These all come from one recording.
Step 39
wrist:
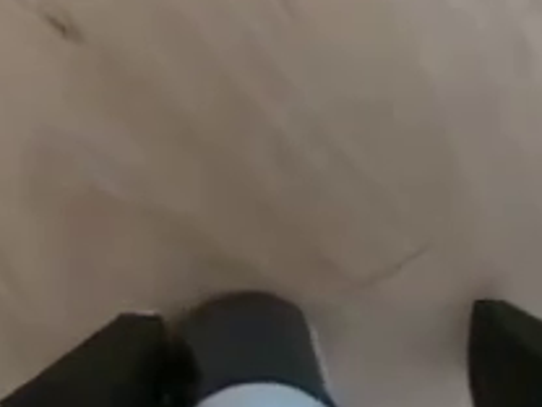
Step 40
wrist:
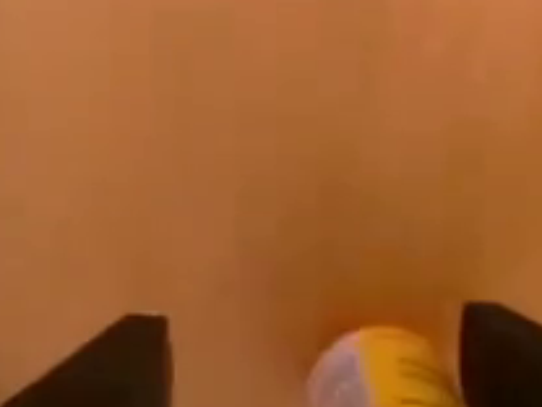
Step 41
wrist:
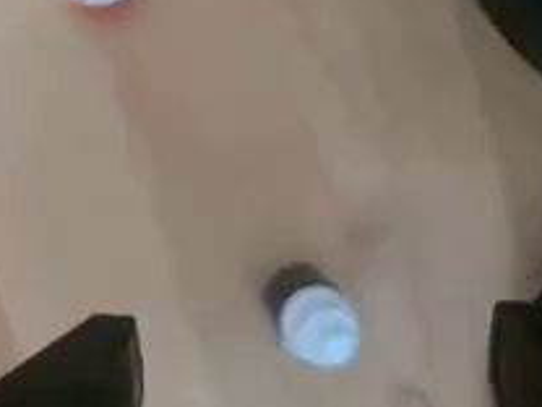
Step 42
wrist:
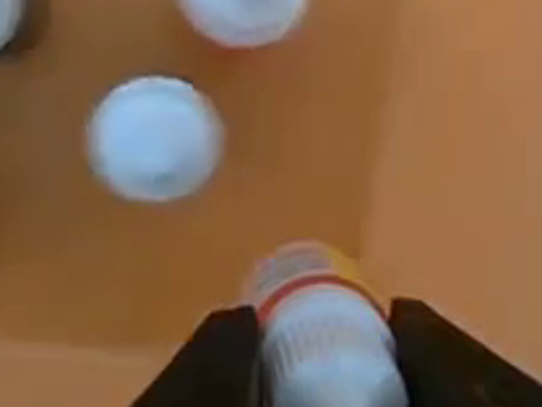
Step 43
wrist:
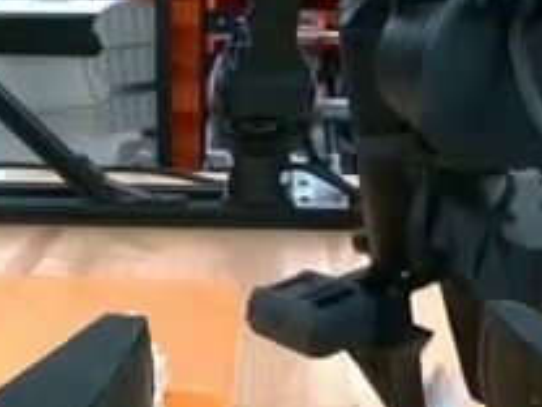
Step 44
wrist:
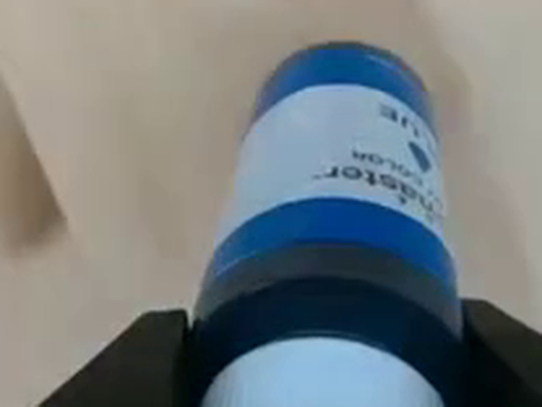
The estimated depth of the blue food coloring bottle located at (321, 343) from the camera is 83 millimetres.
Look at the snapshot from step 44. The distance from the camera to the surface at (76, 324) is 194 millimetres.
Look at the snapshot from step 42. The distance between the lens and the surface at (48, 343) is 150 millimetres.
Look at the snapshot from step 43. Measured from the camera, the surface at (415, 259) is 374 millimetres away.
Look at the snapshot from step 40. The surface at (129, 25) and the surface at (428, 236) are 44 millimetres apart.
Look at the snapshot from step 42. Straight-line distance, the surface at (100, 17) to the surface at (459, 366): 88 millimetres.
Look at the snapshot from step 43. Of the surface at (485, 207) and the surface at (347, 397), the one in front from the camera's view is the surface at (485, 207).
